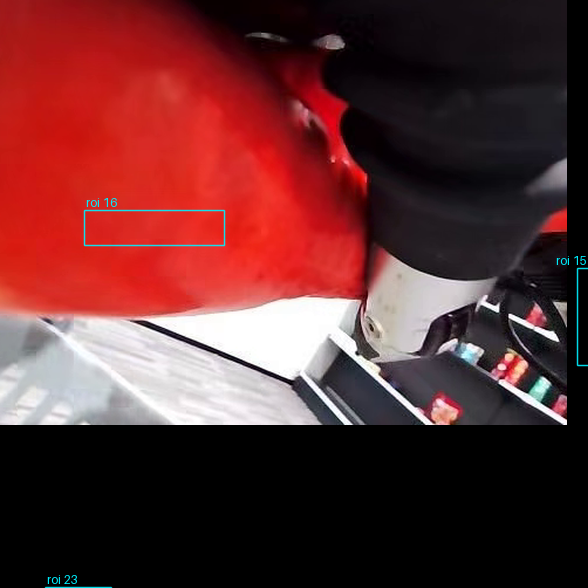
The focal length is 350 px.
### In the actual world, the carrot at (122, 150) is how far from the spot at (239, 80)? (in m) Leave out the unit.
0.027

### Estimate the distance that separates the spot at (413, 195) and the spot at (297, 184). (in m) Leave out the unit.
0.028

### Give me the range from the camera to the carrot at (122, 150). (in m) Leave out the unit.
0.063

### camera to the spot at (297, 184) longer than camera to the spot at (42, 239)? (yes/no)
yes

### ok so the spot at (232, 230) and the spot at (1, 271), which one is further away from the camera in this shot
spot at (232, 230)

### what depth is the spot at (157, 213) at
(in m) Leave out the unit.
0.069

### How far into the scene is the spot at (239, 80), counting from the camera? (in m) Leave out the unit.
0.073

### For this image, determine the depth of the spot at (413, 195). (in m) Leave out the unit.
0.079

